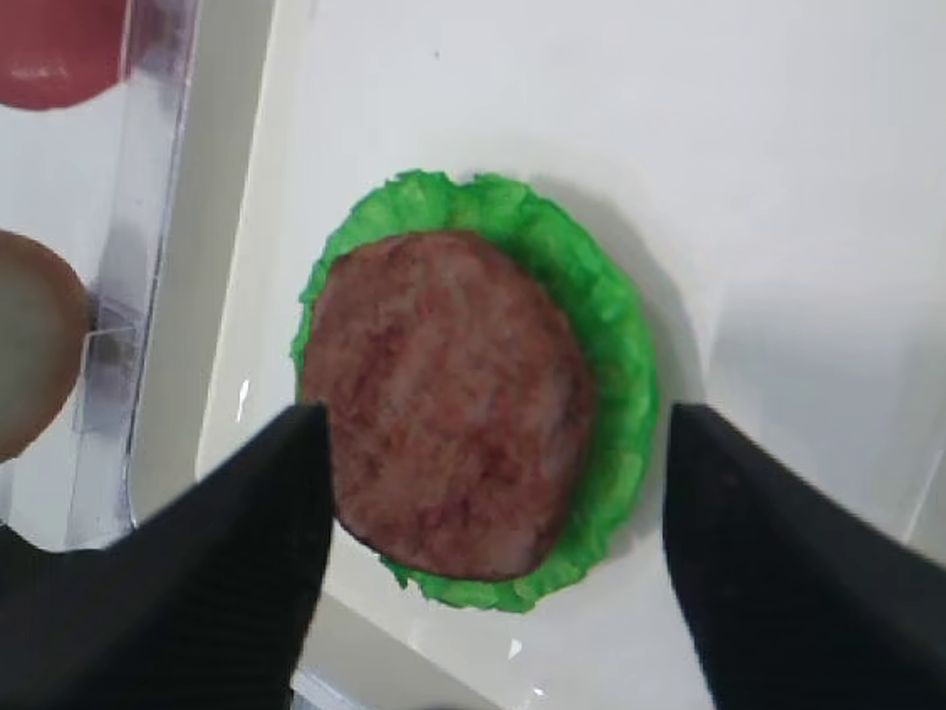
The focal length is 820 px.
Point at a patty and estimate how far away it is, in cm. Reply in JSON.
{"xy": [445, 361], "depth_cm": 19.5}
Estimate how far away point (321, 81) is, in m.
0.273
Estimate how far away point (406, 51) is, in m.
0.254
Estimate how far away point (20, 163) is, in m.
0.366
